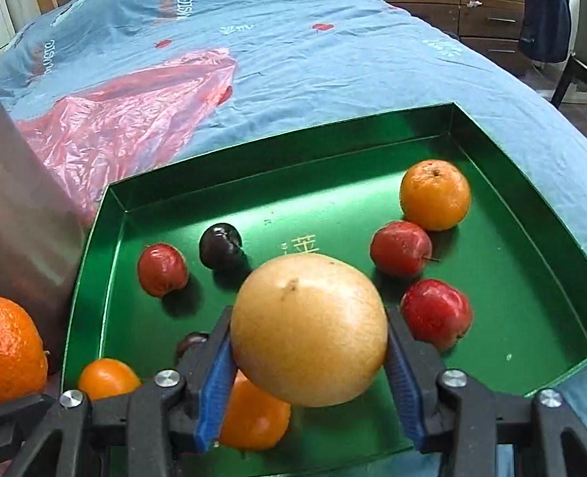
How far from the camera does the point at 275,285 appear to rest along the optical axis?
0.10 meters

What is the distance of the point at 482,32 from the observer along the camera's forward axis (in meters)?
1.17

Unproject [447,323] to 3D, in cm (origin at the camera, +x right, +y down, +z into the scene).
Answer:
(6.8, 3.9, 13.7)

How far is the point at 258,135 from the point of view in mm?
300

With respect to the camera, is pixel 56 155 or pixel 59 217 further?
pixel 56 155

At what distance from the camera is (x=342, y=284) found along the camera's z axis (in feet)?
0.32

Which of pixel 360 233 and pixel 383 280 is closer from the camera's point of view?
pixel 383 280

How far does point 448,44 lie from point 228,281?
500 millimetres

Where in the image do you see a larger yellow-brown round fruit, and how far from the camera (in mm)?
[308, 330], 89 mm

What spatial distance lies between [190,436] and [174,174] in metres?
0.22

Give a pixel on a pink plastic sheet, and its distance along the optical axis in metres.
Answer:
(128, 125), 0.349 metres

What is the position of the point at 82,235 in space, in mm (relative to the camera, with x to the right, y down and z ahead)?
(-153, -1, 211)

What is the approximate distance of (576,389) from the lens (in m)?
0.12

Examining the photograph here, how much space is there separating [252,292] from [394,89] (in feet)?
1.00

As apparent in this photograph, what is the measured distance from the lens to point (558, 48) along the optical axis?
3.143ft

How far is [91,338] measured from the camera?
0.18 meters

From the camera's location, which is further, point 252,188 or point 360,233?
point 252,188

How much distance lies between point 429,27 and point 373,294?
660 mm

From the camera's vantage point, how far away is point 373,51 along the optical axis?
416 millimetres
